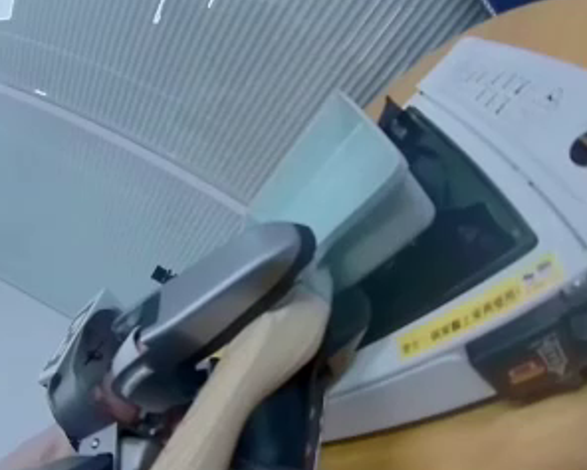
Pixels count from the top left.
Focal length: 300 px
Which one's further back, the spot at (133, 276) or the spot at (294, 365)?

The spot at (133, 276).

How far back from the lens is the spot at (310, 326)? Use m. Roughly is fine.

About 0.10 meters.

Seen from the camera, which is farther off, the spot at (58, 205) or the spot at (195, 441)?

The spot at (58, 205).

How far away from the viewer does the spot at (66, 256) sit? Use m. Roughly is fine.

About 0.99 meters.

